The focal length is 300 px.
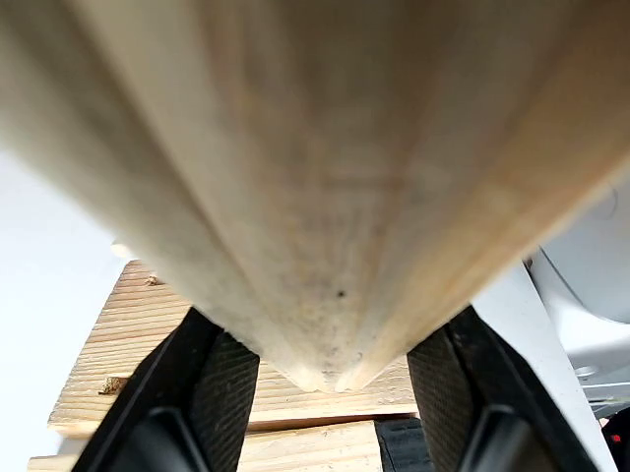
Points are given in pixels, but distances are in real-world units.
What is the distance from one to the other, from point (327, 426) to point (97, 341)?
0.178 metres

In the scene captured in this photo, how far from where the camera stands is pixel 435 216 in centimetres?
5.2

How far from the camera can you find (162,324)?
0.220 m

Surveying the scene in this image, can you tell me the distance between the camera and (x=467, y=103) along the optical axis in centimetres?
4.2

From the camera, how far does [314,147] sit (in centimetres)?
4.5

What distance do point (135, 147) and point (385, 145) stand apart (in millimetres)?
39

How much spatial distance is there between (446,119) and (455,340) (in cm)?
4.3

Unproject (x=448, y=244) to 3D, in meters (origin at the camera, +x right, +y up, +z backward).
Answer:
(0.023, 0.002, -0.056)

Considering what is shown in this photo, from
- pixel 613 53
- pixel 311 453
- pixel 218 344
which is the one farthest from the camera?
pixel 311 453

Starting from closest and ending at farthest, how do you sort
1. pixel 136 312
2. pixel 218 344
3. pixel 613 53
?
pixel 613 53, pixel 218 344, pixel 136 312

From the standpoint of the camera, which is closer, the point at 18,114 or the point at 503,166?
the point at 503,166

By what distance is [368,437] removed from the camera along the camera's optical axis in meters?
0.173

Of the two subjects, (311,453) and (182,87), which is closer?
(182,87)

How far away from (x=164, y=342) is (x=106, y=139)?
0.133ft

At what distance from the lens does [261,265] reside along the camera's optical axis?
0.191 ft

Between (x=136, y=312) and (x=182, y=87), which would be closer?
(x=182, y=87)

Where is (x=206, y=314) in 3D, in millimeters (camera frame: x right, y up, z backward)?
(-27, -14, -69)

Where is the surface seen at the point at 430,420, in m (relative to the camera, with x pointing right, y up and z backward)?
(0.025, -0.040, -0.071)

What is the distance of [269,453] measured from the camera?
0.174 metres

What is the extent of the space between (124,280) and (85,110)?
0.809 ft

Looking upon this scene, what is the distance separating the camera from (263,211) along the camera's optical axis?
0.052 metres

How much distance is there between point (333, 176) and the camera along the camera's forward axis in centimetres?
4.7
